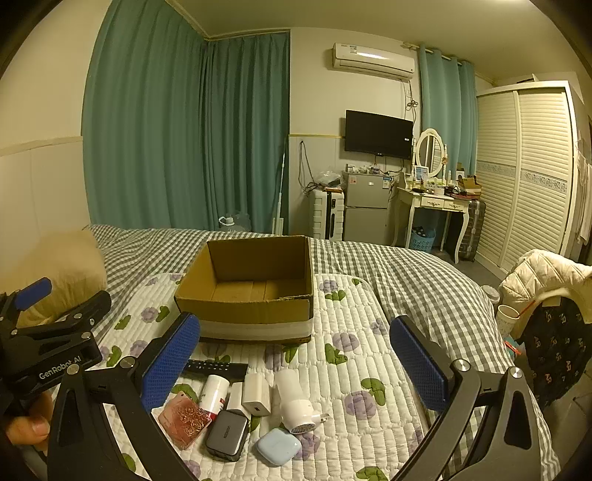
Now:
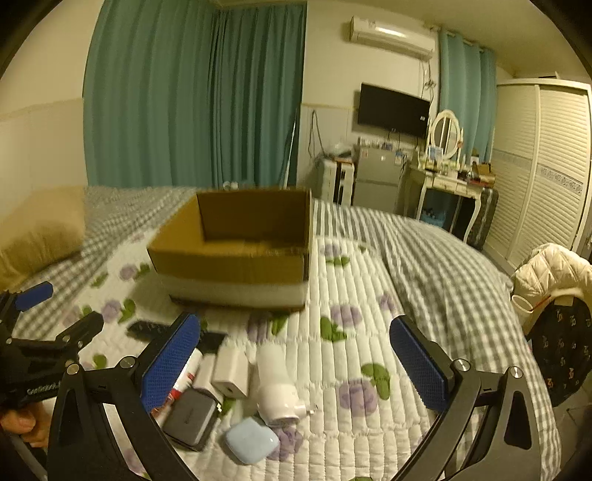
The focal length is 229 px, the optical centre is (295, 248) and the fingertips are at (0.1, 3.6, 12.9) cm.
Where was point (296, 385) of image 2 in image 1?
[310, 400]
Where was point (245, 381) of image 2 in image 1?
[268, 400]
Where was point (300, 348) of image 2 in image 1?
[310, 371]
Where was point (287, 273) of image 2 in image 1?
[296, 312]
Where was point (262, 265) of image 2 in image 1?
[275, 308]
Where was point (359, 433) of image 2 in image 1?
[364, 432]
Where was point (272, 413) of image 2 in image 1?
[293, 423]
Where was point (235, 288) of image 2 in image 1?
[252, 326]
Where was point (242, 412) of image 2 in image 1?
[268, 425]
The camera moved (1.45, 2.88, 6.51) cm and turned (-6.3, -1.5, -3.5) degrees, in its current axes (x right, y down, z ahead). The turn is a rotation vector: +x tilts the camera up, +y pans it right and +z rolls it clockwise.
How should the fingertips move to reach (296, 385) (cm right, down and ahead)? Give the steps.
In image 1: (310, 400)
Lens distortion: too large to triangulate
Depth ≈ 22.5 cm
Right of the camera ≈ 0.2 cm
Down from the camera ≈ 15.5 cm
From the fingertips = (right, down, depth) - fingertips = (0.2, 15.5, 22.5) - (0.1, 3.6, 12.9) = (0.1, 11.9, 9.6) cm
Between the fingers? no
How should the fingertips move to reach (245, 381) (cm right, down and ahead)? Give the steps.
In image 1: (268, 400)
Lens distortion: significant, but it mostly cancels in the depth
Without the rotation = (268, 400) rotated by (6.3, 1.5, 3.5) degrees = (268, 364)
Shift in x = 268 - 245 = 23 px
Pixels from centre = 268 - 295 = -27 px
Depth = (focal length × move right - pixels from centre × move ahead) / shift = (229 × 1.45 - (-27) × 6.51) / 23 = (332.05 - (-175.77)) / 23 = 507.82 / 23 = 22.1 cm
Right of the camera ≈ -5.6 cm
Down from the camera ≈ 14.9 cm
From the fingertips = (right, down, depth) - fingertips = (-5.6, 14.9, 22.1) - (0.1, 3.6, 12.9) = (-5.7, 11.3, 9.2) cm
Between the fingers? no
